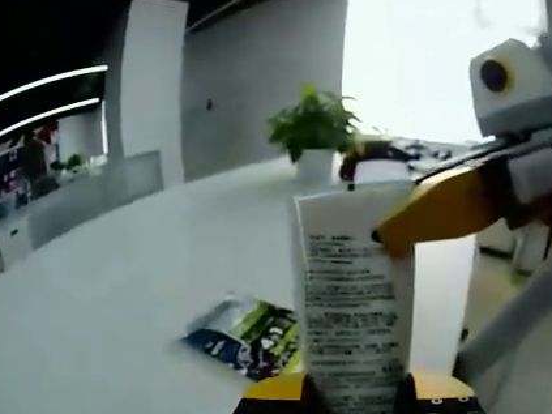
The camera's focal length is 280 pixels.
1. is the camera less than 1 m away from the point at (x=140, y=144)
Yes or no?
No.
2. In the actual world, the point at (x=248, y=106) is how far from the point at (x=221, y=118) (meters)? Tell me briefly.
My estimate is 0.39 m.
3. Depth estimate for the point at (x=174, y=282), please. Answer in meters. Tell me briefly.
It's about 0.44 m away.
4. Give me the depth of the point at (x=248, y=106). Answer in meters. Tell me briefly.
That's 2.79 m.
